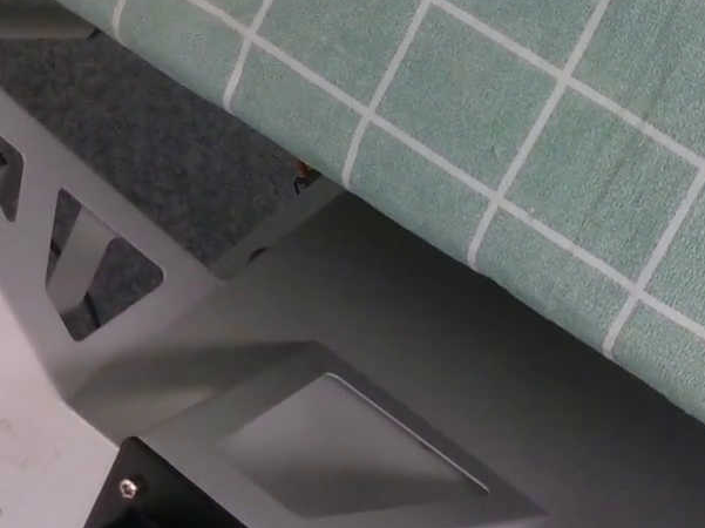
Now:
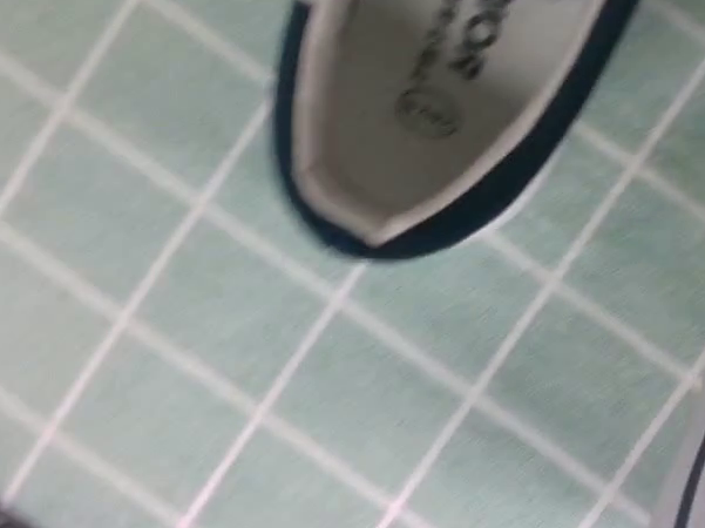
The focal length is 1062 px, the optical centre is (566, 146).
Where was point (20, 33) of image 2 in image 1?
out of view
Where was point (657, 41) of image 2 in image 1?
out of view
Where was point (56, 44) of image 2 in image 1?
out of view
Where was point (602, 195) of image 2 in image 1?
out of view
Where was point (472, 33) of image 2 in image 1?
out of view
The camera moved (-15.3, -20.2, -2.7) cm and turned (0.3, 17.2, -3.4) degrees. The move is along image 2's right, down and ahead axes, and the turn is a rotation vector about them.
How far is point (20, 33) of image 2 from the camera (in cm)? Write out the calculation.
Match in image 1: out of view, so can't triangulate
Depth by eye ~ 33.1 cm
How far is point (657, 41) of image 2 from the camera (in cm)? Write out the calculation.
Match in image 1: out of view, so can't triangulate
Depth by eye ~ 30.8 cm
